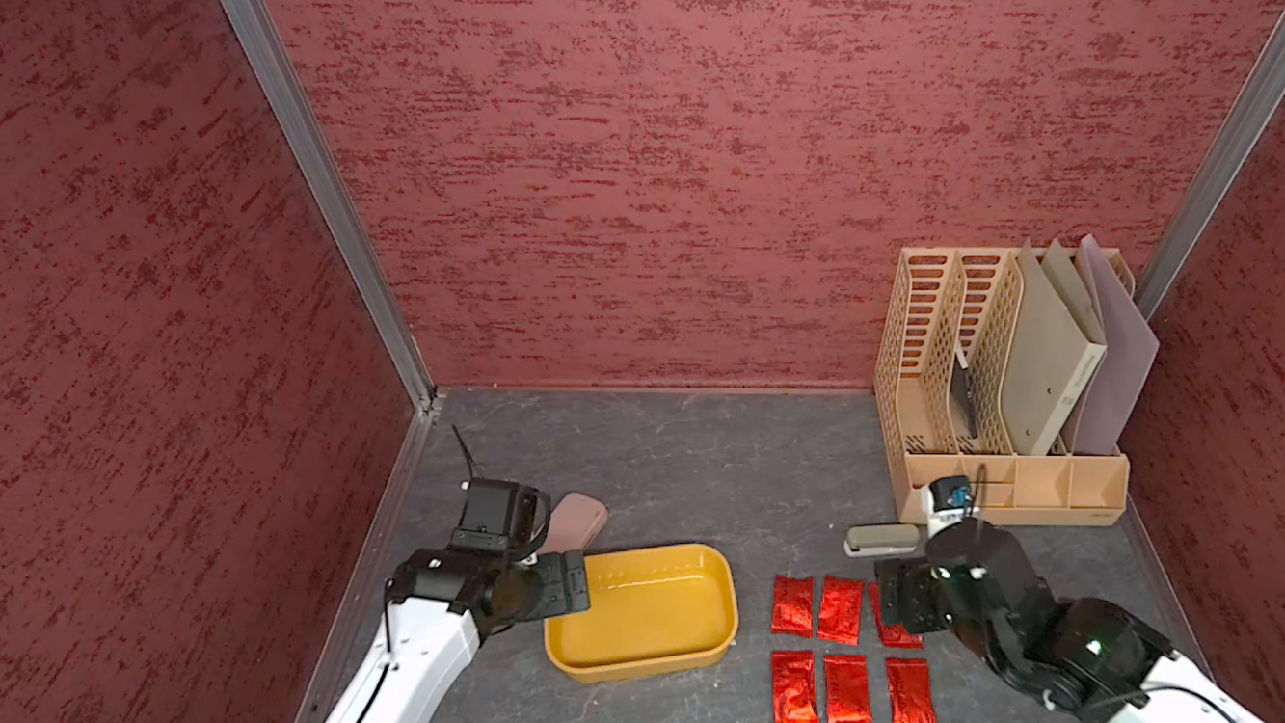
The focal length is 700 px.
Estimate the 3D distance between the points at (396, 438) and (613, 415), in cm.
37.7
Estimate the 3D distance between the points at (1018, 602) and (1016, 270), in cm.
66.1
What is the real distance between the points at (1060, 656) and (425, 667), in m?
0.451
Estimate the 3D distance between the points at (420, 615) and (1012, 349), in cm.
89.2
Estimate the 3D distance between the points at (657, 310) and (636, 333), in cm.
6.0
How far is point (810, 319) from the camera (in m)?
1.156
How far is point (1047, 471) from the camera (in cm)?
103.1
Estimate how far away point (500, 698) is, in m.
0.890
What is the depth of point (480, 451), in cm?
115.9
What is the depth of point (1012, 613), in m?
0.525
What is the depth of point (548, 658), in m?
0.856
